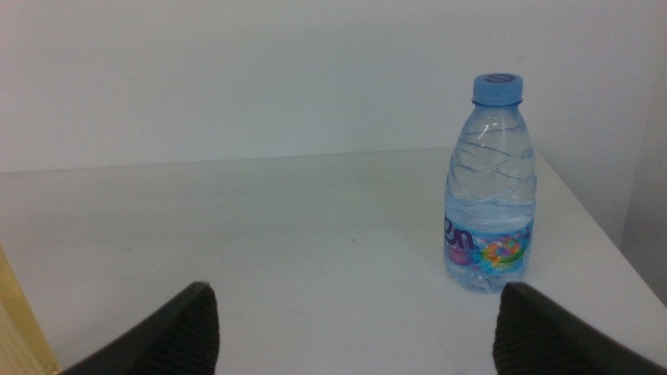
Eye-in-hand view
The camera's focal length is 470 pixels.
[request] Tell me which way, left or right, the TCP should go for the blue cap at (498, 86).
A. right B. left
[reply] A
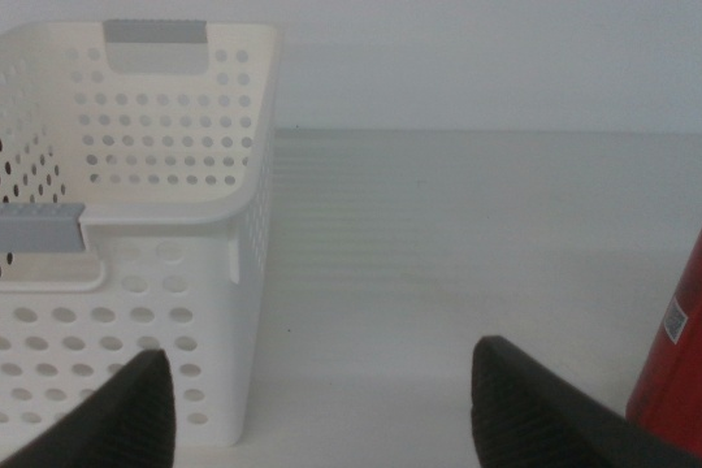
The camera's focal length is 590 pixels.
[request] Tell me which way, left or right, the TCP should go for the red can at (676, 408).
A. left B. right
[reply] B
